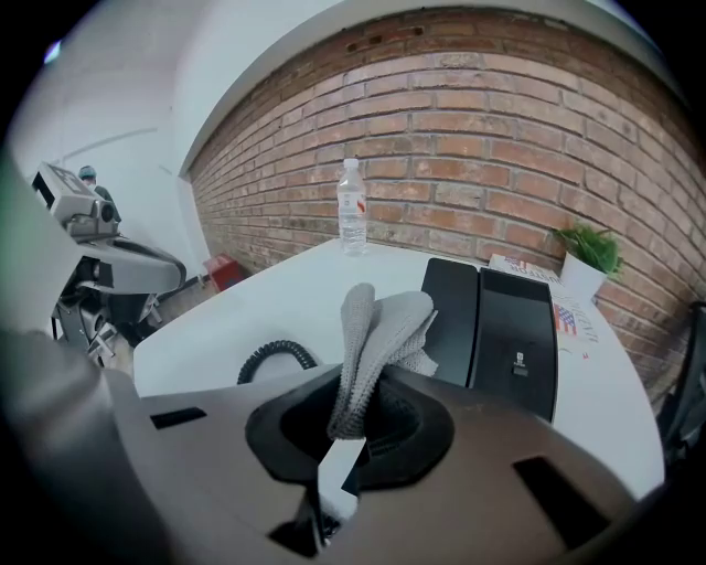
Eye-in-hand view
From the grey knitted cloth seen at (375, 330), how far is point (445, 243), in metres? 0.392 metres.
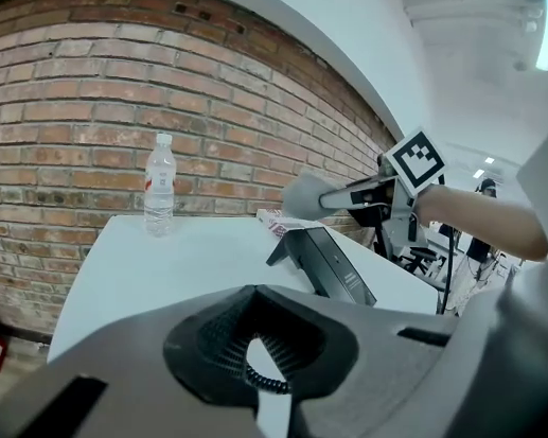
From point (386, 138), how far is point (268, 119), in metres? 1.102 metres.
